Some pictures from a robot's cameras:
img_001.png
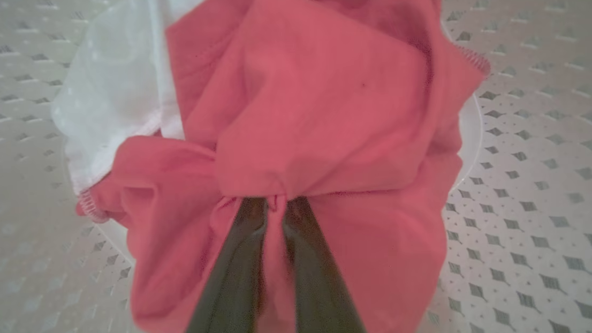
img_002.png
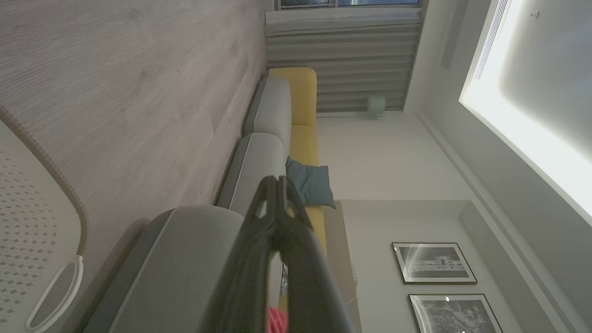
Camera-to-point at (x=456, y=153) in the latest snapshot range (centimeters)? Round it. Maybe 318cm.
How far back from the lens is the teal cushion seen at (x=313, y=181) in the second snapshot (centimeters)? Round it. I'd estimate 219cm.
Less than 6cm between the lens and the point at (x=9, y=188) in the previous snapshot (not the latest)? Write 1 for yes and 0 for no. 0
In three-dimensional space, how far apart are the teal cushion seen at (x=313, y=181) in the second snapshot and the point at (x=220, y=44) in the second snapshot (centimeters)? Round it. It comes to 124cm.
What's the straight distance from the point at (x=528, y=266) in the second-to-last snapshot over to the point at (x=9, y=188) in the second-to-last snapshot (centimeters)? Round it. approx 26cm
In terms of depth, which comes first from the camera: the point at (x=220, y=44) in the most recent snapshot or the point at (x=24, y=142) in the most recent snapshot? Closer: the point at (x=24, y=142) in the most recent snapshot
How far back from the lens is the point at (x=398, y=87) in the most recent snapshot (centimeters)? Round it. 383cm.
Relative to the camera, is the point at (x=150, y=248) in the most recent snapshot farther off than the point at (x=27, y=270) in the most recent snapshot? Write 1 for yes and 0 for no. 1
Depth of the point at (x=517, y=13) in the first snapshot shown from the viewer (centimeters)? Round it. That's 9cm.
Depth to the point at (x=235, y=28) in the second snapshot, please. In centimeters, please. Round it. I'd estimate 187cm.
